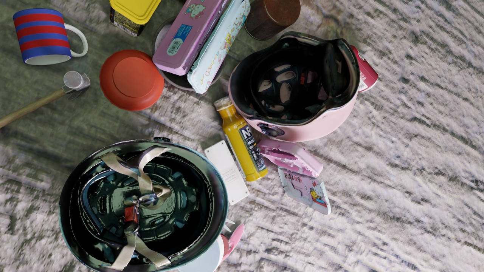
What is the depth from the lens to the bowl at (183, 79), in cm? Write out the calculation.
Edge pixels: (156, 31), (213, 84)
True size across the line of sight ~ 15.6 cm
Size in the image = sqrt((213 - 156)**2 + (84 - 31)**2) = 78 px
Focal length ~ 350 px
Depth = focal length * true size / size in the image = 350 * 15.6 / 78 = 70.0 cm
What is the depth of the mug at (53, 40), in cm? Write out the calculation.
Edge pixels: (17, 38), (86, 38)
True size across the line of sight ~ 12.0 cm
Size in the image = 86 - 17 = 69 px
Depth = focal length * true size / size in the image = 350 * 12.0 / 69 = 60.9 cm
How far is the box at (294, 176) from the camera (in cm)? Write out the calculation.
Edge pixels: (277, 140), (326, 214)
True size across the line of sight ~ 18.1 cm
Size in the image = sqrt((326 - 277)**2 + (214 - 140)**2) = 89 px
Depth = focal length * true size / size in the image = 350 * 18.1 / 89 = 71.2 cm
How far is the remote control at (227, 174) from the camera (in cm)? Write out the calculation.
Edge pixels: (213, 144), (241, 200)
True size across the line of sight ~ 13.4 cm
Size in the image = sqrt((241 - 213)**2 + (200 - 144)**2) = 63 px
Depth = focal length * true size / size in the image = 350 * 13.4 / 63 = 74.4 cm
